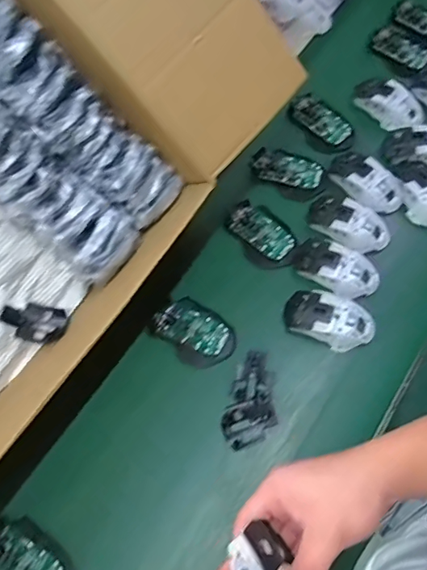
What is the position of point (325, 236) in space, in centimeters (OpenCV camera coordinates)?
(15.8, -6.7, 66.4)

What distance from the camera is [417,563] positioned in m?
0.369

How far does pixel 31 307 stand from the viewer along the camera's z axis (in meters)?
0.569

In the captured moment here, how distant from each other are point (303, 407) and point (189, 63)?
41.4cm

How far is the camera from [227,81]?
547mm

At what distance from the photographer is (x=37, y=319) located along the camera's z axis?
0.564m

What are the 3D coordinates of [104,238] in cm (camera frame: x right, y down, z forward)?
(-11.5, -4.9, 54.4)

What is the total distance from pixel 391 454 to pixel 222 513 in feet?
0.871

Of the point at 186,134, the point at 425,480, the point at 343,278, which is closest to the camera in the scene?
the point at 425,480

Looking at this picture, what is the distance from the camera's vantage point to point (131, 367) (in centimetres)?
76.9

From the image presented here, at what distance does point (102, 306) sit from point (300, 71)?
0.363 metres

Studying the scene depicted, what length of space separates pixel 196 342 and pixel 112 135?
10.44 inches

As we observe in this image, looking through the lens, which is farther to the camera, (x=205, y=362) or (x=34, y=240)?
(x=205, y=362)

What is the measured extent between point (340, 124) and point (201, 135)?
28.0 centimetres

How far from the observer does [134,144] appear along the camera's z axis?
54.8 cm

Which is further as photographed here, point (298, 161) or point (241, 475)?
point (298, 161)

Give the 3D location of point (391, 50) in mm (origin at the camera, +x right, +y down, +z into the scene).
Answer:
(295, -386, 780)

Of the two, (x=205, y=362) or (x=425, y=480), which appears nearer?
(x=425, y=480)

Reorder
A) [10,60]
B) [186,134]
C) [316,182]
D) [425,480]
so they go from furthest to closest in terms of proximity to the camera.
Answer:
[316,182] > [186,134] > [10,60] > [425,480]

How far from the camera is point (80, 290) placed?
1.921 feet

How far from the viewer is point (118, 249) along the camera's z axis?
0.556m

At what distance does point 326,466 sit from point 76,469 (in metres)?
0.442

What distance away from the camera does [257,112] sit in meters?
0.562
